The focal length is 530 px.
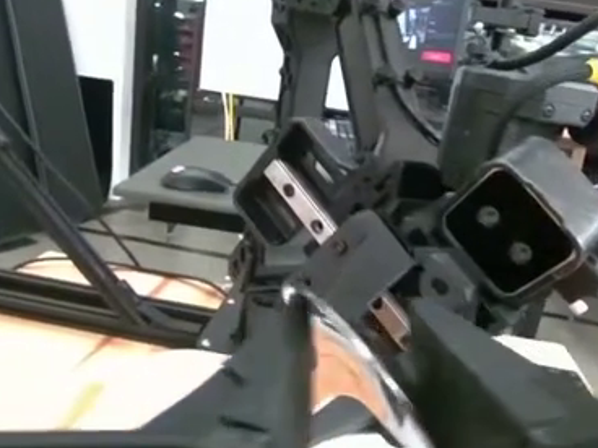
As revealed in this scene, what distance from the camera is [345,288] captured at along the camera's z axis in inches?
8.25

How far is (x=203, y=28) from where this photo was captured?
2.973 m

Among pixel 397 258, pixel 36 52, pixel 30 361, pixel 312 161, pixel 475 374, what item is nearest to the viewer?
pixel 475 374

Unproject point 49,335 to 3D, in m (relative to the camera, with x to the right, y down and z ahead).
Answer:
(-0.276, 0.123, 0.588)

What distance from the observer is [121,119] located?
140.04 inches

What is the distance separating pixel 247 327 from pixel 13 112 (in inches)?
105.04

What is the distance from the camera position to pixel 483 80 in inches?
10.23

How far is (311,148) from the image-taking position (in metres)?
0.243

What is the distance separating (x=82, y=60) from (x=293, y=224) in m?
3.623

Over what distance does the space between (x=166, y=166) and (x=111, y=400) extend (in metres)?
0.651

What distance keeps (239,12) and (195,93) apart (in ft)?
1.746

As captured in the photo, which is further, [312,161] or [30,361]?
[30,361]

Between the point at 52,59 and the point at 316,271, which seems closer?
the point at 316,271

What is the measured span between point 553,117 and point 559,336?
272.9 cm

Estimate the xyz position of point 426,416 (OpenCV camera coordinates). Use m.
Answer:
(0.023, 0.034, 0.092)

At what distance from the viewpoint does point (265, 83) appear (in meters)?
3.002

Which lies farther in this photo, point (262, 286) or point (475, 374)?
point (262, 286)

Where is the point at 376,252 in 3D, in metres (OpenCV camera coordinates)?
(0.031, 0.011, 0.208)

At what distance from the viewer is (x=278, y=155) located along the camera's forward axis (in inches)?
9.81

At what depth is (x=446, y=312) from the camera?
0.098 metres

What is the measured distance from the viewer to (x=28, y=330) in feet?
1.946

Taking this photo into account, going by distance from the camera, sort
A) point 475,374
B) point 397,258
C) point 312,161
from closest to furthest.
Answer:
point 475,374
point 397,258
point 312,161

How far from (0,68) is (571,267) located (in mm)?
3016
